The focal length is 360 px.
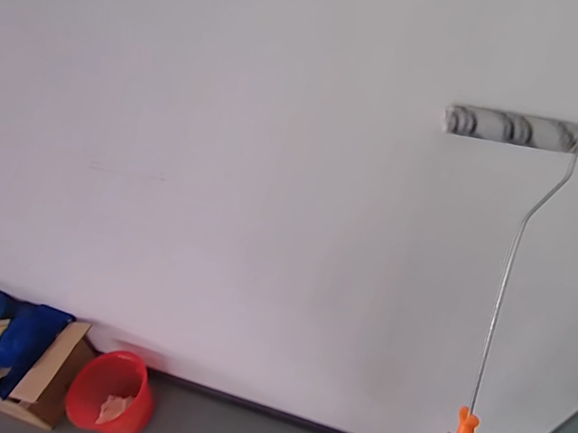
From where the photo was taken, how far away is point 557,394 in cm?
75.3

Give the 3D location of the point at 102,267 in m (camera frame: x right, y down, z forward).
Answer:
(-0.829, 0.225, 1.566)

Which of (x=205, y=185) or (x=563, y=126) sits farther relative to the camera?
(x=205, y=185)

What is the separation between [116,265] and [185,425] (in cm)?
72.3

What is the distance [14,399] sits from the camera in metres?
1.248

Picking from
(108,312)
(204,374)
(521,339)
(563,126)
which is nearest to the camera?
(563,126)

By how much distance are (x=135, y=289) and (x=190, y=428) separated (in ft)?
1.985

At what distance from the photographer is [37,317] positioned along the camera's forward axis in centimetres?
146.4

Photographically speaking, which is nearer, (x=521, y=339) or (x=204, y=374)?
(x=521, y=339)

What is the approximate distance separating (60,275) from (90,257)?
152 mm

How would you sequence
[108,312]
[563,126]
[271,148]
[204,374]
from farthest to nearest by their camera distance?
[108,312], [204,374], [271,148], [563,126]

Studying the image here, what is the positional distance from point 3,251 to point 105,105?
0.818 m

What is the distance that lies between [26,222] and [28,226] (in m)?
0.024

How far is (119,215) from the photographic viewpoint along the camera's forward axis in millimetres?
1570

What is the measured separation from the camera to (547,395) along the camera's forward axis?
30.17 inches

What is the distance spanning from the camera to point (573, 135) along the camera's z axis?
0.447m

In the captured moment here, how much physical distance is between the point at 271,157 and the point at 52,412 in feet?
4.468

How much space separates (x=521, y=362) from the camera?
0.795m

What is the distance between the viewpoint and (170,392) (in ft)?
4.800

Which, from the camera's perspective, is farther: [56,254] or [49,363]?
[56,254]

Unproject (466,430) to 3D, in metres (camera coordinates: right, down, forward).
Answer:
(0.232, 0.281, 0.478)

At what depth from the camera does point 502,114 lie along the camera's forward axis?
18.47 inches

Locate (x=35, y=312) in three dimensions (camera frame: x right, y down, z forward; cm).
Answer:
(-107.5, 40.4, 148.3)
